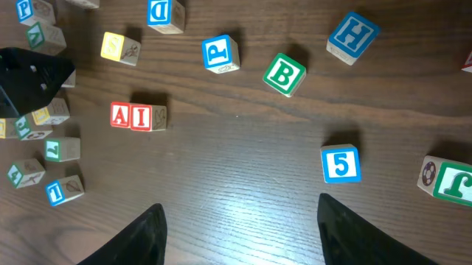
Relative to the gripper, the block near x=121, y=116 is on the left.
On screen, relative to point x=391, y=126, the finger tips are lower.
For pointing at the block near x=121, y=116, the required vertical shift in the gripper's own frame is down.
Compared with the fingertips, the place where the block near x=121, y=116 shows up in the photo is higher.
